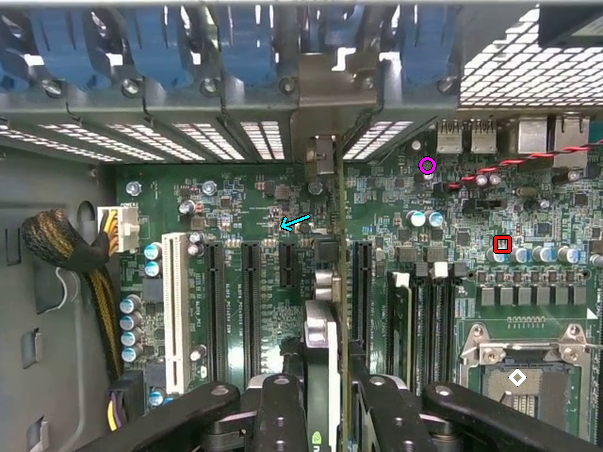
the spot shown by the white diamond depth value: 0.211 m
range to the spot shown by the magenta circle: 0.206 m
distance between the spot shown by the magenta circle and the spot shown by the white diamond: 0.132 m
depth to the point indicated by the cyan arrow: 0.207 m
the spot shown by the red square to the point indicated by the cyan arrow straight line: 0.125 m
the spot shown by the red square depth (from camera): 0.209 m
